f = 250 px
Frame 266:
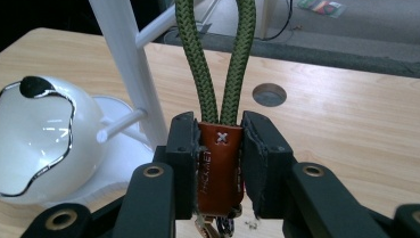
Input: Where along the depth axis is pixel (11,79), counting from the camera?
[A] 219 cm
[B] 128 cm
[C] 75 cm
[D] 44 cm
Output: D
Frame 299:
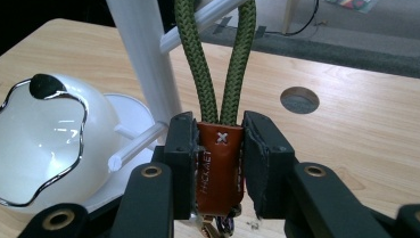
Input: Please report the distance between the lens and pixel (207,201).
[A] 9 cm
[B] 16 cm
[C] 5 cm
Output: A
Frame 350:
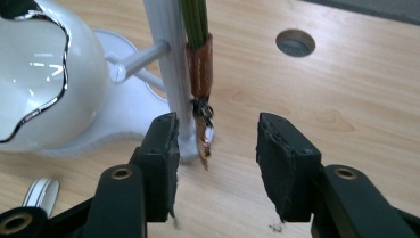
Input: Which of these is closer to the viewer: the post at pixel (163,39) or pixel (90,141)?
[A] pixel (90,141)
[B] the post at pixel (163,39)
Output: B
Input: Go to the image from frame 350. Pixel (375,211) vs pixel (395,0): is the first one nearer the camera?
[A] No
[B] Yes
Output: B
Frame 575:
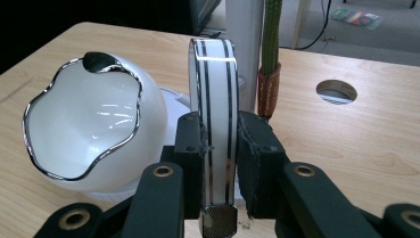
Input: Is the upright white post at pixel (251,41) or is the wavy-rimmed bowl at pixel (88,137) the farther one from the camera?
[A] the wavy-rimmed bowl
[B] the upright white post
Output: A
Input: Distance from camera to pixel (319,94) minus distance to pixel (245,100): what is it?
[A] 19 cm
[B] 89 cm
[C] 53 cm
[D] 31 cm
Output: A
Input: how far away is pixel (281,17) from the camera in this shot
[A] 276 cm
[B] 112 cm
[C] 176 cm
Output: C
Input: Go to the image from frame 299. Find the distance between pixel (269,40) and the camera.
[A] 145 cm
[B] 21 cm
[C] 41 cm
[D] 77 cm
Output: A
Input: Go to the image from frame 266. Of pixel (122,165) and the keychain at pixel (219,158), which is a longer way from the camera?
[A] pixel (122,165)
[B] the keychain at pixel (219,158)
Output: A
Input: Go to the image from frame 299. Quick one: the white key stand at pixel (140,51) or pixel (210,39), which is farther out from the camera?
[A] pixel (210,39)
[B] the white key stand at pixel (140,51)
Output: A
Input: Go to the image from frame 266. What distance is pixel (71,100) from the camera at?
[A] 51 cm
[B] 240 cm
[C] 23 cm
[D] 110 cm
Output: C
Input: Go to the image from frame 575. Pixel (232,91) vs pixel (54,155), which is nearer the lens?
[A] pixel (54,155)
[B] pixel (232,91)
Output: B
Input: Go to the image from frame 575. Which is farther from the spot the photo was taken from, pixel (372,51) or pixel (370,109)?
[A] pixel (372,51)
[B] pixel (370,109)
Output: A
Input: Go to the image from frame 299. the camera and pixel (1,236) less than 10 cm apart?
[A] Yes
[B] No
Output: B
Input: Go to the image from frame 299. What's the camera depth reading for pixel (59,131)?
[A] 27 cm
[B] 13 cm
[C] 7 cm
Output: A
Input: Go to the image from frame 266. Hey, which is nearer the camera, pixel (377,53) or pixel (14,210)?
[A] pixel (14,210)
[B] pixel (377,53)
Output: A
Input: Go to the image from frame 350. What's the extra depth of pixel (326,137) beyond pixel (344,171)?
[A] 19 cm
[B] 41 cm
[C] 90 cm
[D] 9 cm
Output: A
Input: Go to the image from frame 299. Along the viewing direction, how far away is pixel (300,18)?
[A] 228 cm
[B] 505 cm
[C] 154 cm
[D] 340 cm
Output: C
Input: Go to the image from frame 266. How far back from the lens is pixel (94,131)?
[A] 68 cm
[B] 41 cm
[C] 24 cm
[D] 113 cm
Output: C
